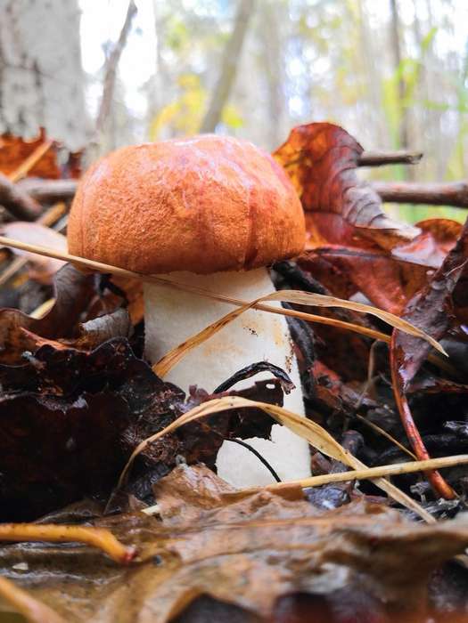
What's the distance to the red fallen leaf at 417,351 from the camera position, in cm?

~24.2 centimeters

Please report the distance between the lens and the dry grass blade at 297,428. Report lengths in cm.

~21.4 centimeters

I want the one farther from the camera, the decaying leaf at 336,189 or the white mushroom stem.

The decaying leaf

How far is the thin stick at 413,427 from me, looking through this camera, in cm?

~22.9 centimeters

How far are the mushroom at 201,249 and the thin stick at 413,427 from each other, in cm?

~7.4 centimeters

Which is farther away in this picture, the spot at pixel 393,277 or the spot at pixel 466,447?

The spot at pixel 393,277

So how far away from us is the mushroom in this picture, in cm?

~23.4 centimeters

How far is the spot at pixel 161,412 from me, looking through this camera, in cm?

~22.8 centimeters

